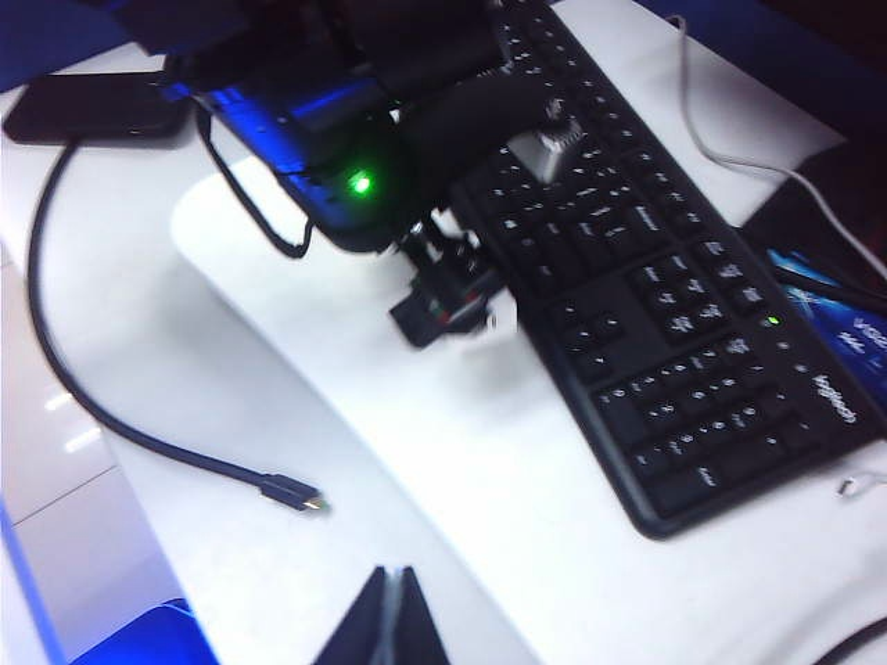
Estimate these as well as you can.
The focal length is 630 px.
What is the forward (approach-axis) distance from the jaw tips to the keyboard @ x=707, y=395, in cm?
23
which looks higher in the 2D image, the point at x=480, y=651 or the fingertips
the fingertips
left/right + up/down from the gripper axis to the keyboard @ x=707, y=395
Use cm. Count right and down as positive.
[15, 14]
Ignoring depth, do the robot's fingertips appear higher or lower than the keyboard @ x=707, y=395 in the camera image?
lower
